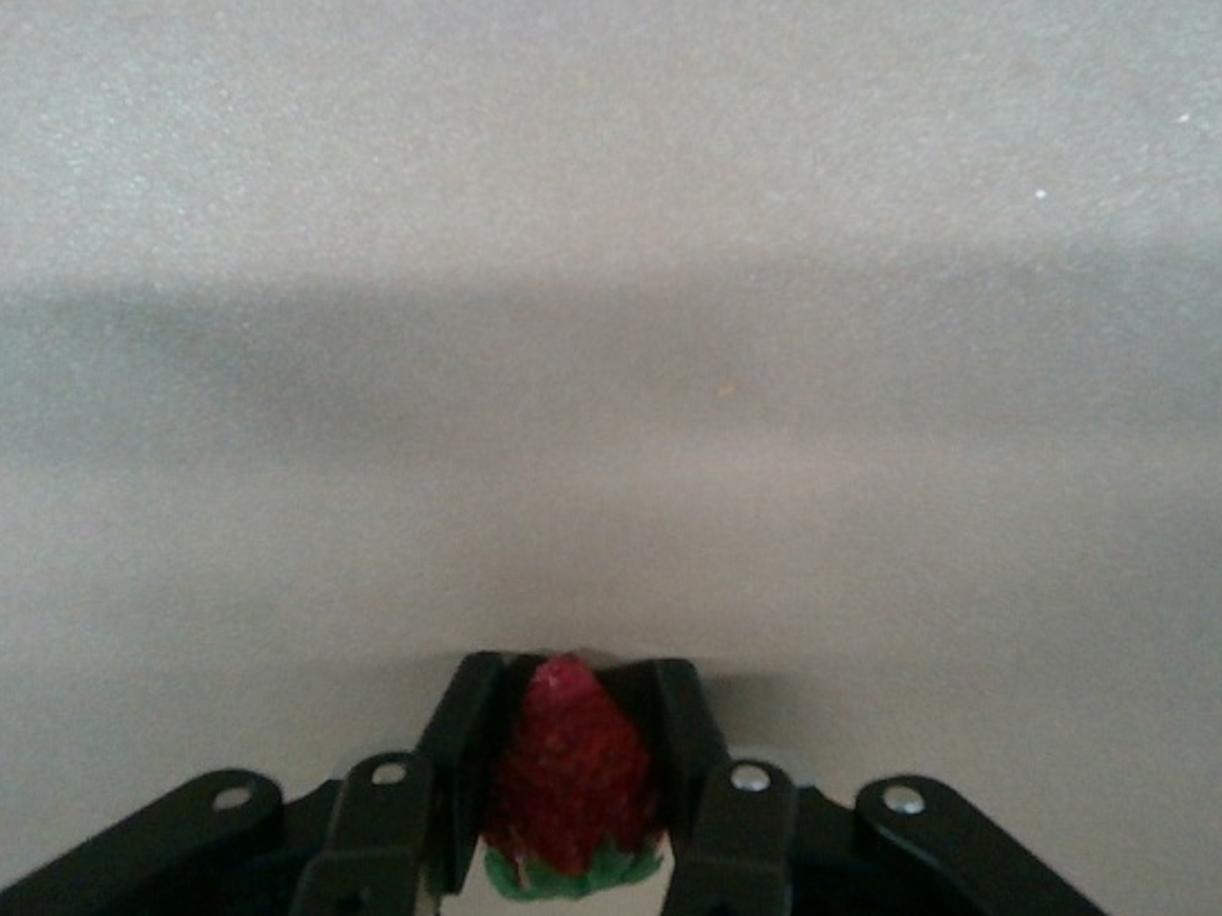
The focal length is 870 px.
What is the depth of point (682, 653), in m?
0.15
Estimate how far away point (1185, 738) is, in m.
0.15
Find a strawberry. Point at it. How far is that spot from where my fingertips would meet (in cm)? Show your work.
Where the fingertips would meet: pixel (580, 741), depth ≈ 16.4 cm
Strawberry: pixel (570, 818), depth ≈ 13.4 cm
Ahead = object depth - fingertip depth = 13.4 - 16.4 = -3.0 cm
Right of the fingertips ≈ 0.0 cm
Down from the fingertips ≈ 0.1 cm
Straight-line distance = √(ahead² + right² + down²) = √((-3.0)² + 0.0² + 0.1²) = 3.0 cm
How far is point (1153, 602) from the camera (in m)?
0.14
